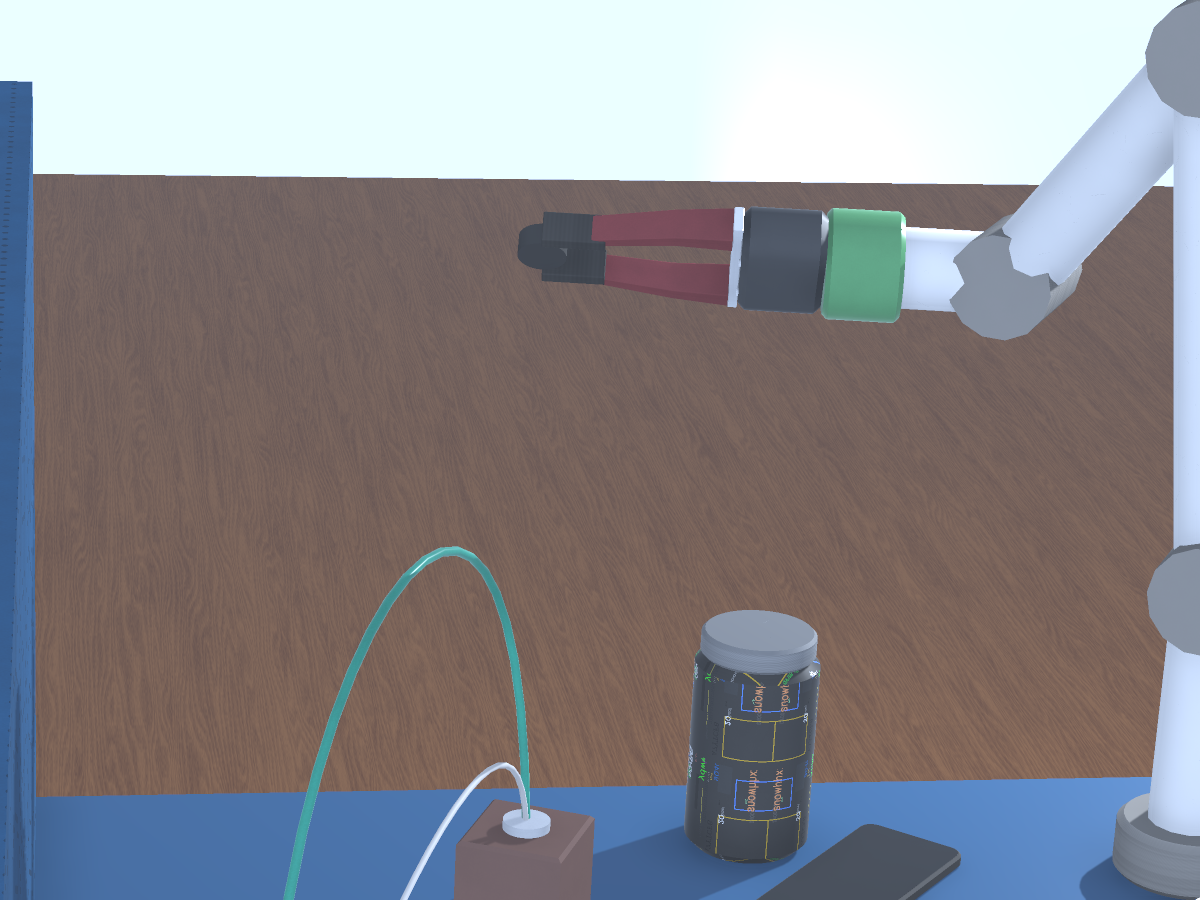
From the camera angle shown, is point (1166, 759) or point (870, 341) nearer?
point (1166, 759)

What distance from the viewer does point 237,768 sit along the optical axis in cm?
381.1

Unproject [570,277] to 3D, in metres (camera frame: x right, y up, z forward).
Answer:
(-0.018, 0.107, 2.076)

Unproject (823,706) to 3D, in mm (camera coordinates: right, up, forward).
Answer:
(271, -311, 4067)

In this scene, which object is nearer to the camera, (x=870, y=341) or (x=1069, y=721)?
(x=1069, y=721)

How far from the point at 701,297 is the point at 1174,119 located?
13.63 inches

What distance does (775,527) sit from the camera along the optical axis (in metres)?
4.661

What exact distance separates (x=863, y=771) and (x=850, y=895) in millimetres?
1959

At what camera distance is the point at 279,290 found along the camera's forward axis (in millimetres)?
5646

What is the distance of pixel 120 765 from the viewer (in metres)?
3.803

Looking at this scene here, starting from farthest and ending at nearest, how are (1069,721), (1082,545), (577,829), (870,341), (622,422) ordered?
(870,341)
(622,422)
(1082,545)
(1069,721)
(577,829)

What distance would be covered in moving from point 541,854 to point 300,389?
3.480 meters

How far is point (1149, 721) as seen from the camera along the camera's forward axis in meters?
4.073

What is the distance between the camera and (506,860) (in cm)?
170.5

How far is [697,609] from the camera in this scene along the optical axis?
14.274 feet

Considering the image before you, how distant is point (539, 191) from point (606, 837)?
4.409m

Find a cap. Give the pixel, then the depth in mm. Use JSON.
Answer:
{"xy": [536, 251], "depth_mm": 2058}

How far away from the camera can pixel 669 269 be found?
2.089m
